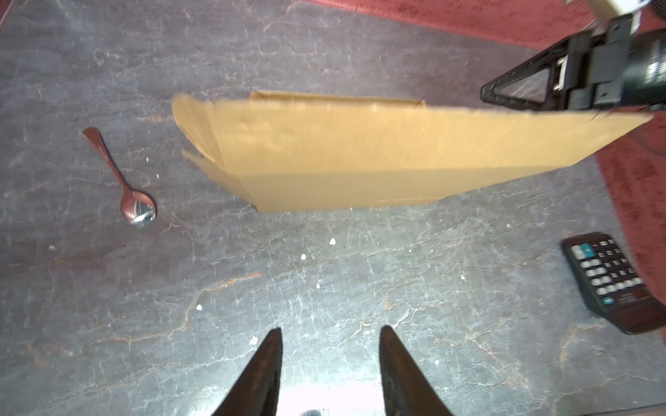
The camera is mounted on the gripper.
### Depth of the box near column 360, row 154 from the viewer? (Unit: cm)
14.0cm.

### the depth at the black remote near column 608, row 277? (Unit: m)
0.402m.

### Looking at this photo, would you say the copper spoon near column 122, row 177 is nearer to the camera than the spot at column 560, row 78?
Nope.

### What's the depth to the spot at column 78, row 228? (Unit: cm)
29.7cm.

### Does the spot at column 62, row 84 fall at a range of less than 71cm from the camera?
Yep.

